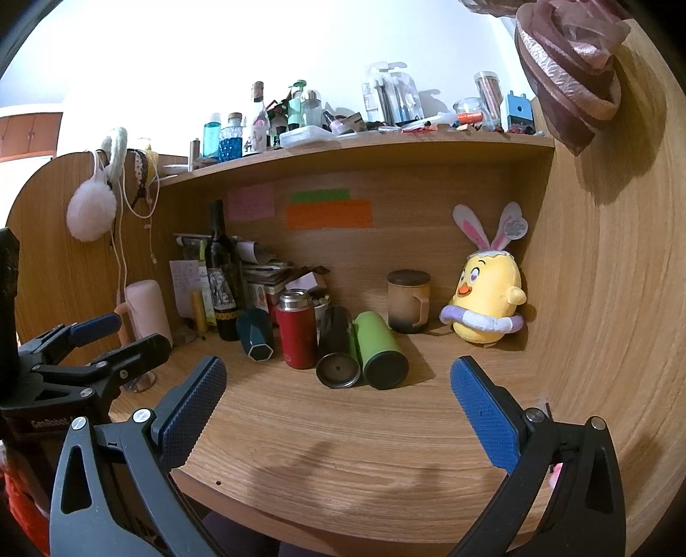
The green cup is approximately six centimetres in width.
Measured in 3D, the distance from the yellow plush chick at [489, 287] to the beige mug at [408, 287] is sixteen centimetres.
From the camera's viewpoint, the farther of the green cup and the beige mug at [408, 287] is the beige mug.
